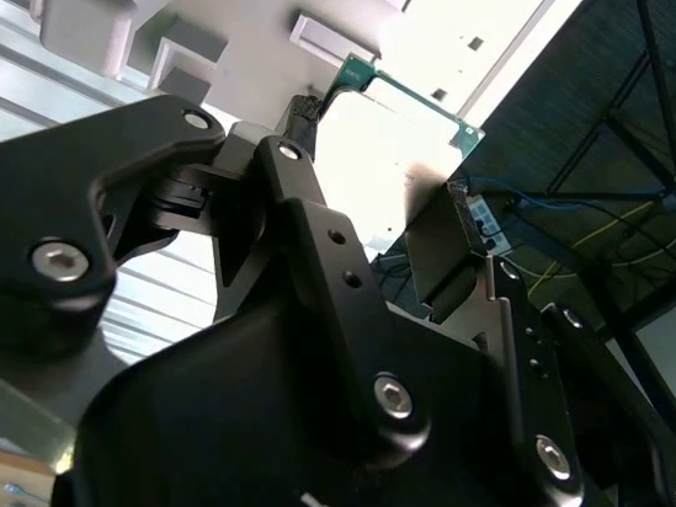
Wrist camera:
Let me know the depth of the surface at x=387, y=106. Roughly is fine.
138 mm.
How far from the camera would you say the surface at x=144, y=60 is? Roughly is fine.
324 mm.
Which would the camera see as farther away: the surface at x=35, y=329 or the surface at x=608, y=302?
The surface at x=608, y=302.
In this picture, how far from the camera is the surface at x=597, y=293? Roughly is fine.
1430 mm.
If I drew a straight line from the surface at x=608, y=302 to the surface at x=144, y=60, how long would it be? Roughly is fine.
1426 mm.
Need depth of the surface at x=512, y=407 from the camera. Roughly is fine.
81 mm.
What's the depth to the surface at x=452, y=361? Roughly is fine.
93 mm.
